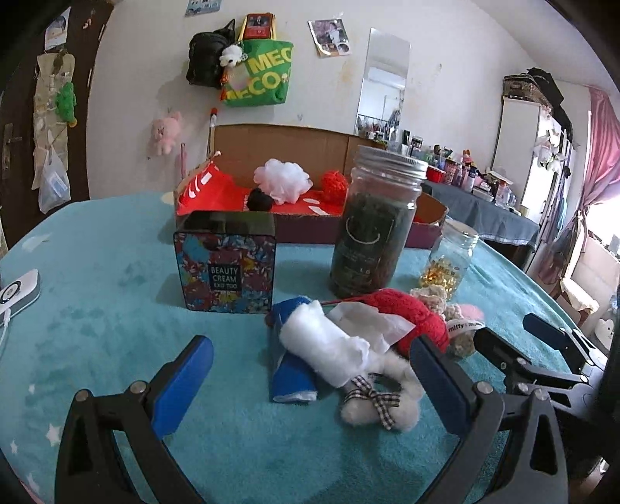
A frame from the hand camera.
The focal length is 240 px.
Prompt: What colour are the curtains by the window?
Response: Pink

Prompt: Give me the depth of the dark ball at (259, 200). (in cm) Roughly is fine. Digits only.
Response: 33

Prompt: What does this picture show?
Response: Robot grippers reach over a soft blue cover holding a pile of soft items, two jars, a patterned box and an open cardboard box, with bags and a mirror on the wall behind.

Prompt: The white roll at (322, 345) vs the surface at (227, 123), which is nearer the lens?
Response: white roll at (322, 345)

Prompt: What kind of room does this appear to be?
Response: A bedroom

